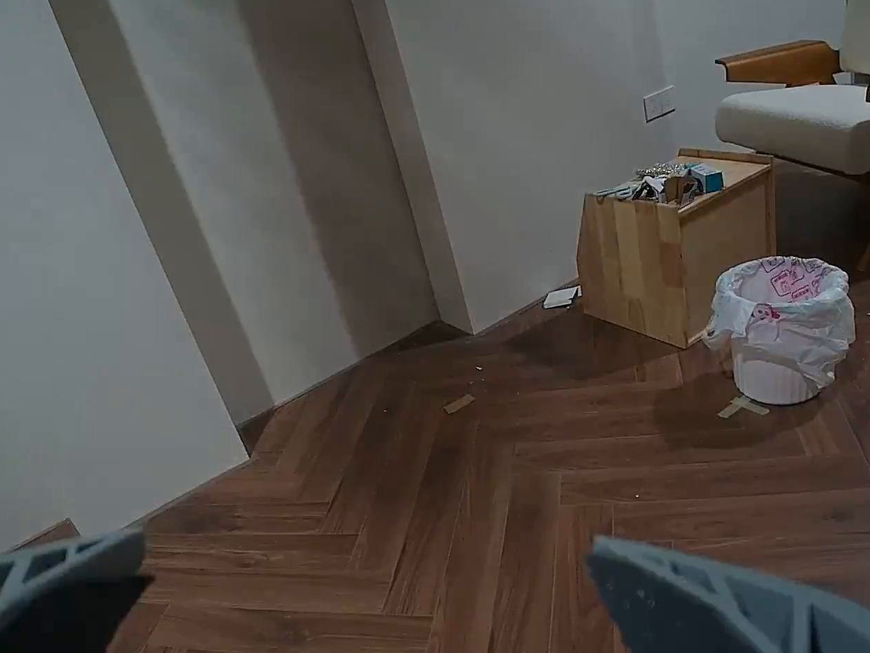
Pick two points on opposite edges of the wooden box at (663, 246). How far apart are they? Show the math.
Physical size ~ 52.5 cm
Opposite edges: (578, 240), (772, 254)
Size in pixels = sqrt((772 - 578)**2 + (254 - 240)**2) = 195 px
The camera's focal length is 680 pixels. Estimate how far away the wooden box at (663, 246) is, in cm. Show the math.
Distance = focal length * physical size / size in pixels = 680 * 52.5 / 195 = 183.1 cm
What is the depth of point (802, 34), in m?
2.811
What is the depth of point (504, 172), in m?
2.007
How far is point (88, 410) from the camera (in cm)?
164.1
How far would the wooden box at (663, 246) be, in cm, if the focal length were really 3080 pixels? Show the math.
Distance = focal length * physical size / size in pixels = 3080 * 52.5 / 195 = 829.2 cm
